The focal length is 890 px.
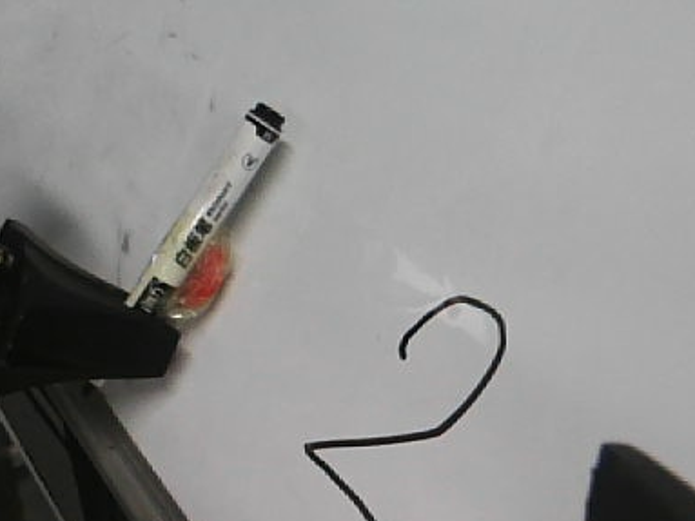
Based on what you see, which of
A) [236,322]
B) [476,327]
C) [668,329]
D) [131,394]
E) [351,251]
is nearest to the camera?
[668,329]

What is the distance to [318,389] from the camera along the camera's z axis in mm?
322

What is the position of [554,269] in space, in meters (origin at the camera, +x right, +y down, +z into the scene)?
(0.065, 0.003, 0.282)

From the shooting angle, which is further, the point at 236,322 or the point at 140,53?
the point at 140,53

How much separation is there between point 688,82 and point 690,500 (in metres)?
0.20

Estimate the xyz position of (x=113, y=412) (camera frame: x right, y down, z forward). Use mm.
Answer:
(-101, 66, 380)

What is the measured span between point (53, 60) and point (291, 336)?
22.9 centimetres

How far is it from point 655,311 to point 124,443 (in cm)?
22.2

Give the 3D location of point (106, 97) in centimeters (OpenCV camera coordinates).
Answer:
(-11.8, -8.0, 43.2)

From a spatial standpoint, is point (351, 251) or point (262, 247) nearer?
point (351, 251)

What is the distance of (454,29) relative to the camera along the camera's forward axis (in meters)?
0.33

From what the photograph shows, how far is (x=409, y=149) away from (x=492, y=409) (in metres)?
0.10

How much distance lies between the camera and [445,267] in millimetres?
304

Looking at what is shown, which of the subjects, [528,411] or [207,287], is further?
[207,287]

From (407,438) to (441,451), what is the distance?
1.3 cm

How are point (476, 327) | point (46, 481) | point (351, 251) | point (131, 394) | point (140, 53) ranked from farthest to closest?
point (46, 481) > point (140, 53) > point (131, 394) > point (351, 251) > point (476, 327)

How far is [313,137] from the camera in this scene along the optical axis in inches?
13.85

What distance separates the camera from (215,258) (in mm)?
351

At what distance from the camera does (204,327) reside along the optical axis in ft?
1.18

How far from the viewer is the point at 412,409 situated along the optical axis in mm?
299

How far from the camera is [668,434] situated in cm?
25.2

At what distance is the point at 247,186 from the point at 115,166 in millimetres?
87

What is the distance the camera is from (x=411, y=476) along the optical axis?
0.962 feet
